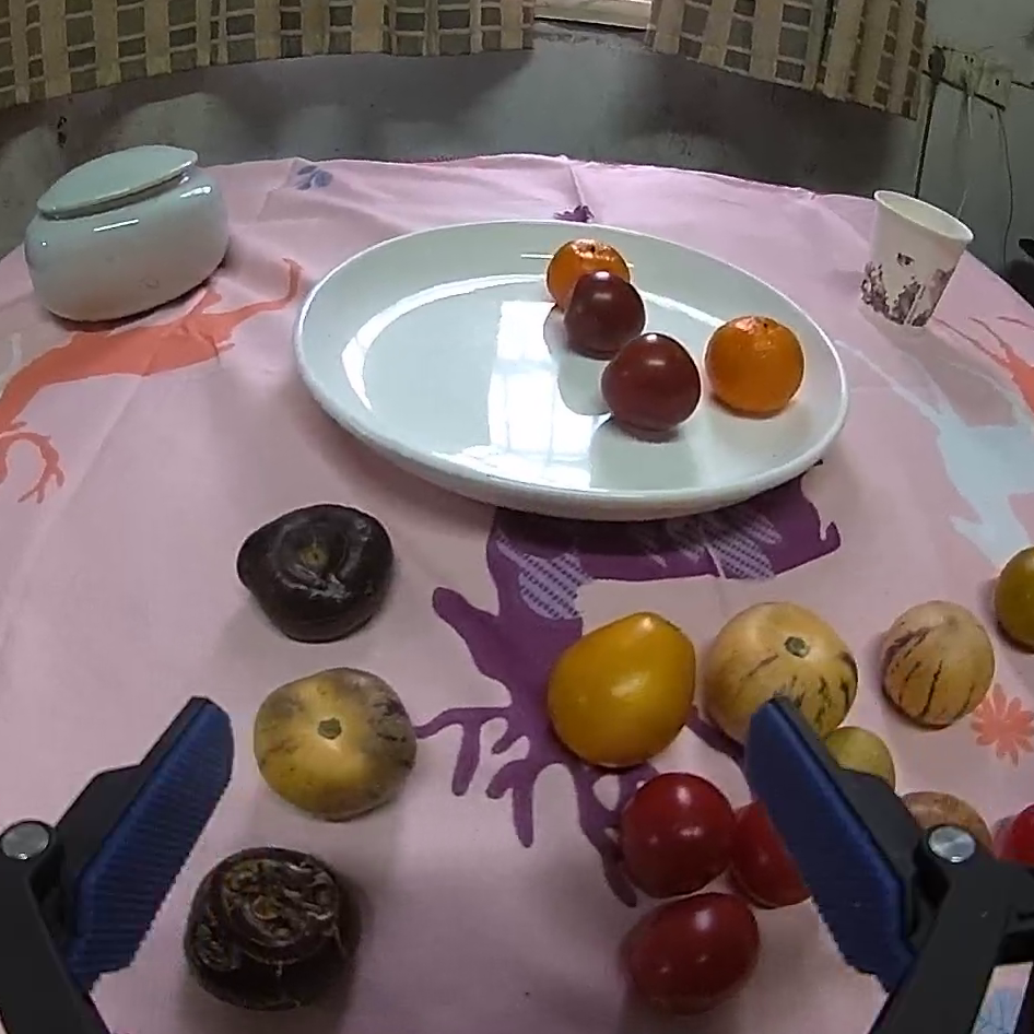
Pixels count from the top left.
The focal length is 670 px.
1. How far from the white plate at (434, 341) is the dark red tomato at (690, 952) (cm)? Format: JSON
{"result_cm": 28.0}
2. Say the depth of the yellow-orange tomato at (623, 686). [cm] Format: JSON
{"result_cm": 16.1}
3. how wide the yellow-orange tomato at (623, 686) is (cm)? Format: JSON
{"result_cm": 4.2}
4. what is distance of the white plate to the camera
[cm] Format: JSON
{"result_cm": 32.2}
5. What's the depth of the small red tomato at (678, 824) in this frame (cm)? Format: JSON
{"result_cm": 14.2}
